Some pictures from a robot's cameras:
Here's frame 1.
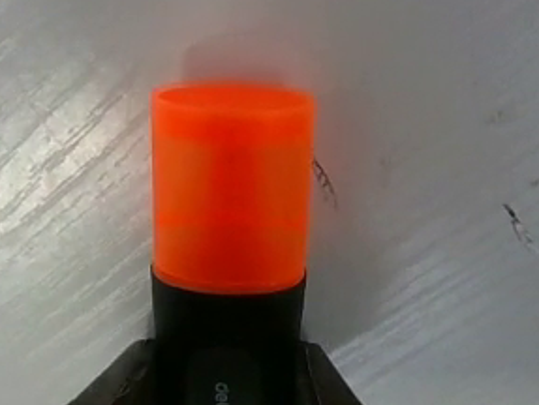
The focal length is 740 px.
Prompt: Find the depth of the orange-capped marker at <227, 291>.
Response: The depth is 12.1 centimeters.

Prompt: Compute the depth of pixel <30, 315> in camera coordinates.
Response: 14.6 centimeters.

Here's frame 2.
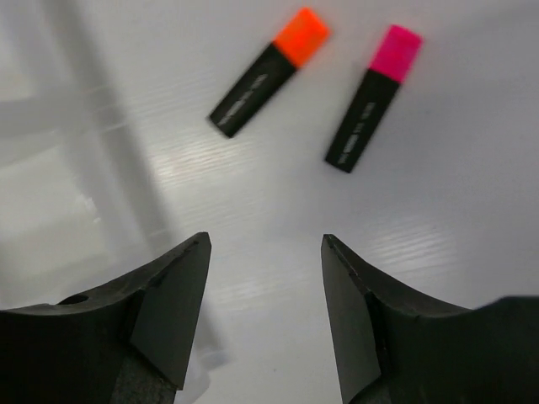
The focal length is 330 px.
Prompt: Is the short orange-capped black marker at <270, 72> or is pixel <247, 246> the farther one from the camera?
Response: That's pixel <247, 246>.

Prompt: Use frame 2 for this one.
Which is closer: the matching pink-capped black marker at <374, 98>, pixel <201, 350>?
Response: Pretty sure it's the matching pink-capped black marker at <374, 98>.

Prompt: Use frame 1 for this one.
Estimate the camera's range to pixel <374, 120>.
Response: Depth: 12.8 centimeters.

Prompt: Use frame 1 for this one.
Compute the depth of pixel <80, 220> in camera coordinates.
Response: 13.7 centimeters, roughly.

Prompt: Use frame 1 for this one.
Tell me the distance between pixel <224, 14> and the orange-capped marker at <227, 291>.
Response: It's about 4.5 centimeters.

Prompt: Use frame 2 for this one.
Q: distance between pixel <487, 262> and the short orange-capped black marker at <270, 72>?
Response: roughly 22.9 centimeters

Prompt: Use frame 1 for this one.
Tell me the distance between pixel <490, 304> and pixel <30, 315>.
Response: ~9.1 centimeters

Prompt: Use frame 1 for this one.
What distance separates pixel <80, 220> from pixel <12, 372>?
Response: approx 4.0 centimeters

